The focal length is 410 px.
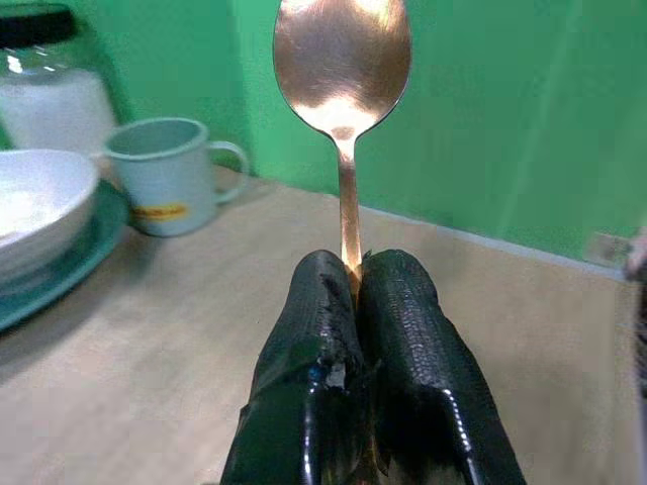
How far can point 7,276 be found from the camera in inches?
9.85

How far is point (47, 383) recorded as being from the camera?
0.253m

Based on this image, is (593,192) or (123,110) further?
(123,110)

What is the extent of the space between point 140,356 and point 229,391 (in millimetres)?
69

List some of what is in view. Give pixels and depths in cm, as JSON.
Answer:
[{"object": "jar", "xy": [47, 85], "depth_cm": 39.5}]

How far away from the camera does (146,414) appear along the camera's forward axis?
0.777 ft

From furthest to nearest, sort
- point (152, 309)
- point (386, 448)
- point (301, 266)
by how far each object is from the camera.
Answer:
point (152, 309) → point (301, 266) → point (386, 448)

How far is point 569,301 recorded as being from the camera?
1.010 ft

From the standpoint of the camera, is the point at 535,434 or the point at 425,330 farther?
the point at 535,434

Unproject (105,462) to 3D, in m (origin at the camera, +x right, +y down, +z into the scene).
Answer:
(-0.115, 0.119, 0.215)

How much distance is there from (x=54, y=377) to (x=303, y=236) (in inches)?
8.36

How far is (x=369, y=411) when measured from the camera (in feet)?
0.213

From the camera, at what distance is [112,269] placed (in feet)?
1.103

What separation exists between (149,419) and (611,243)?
33.9cm

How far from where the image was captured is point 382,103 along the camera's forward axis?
120 mm

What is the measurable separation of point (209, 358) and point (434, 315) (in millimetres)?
232

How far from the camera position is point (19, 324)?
28.7 cm

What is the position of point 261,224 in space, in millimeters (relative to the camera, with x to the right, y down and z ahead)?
(-59, -12, 388)
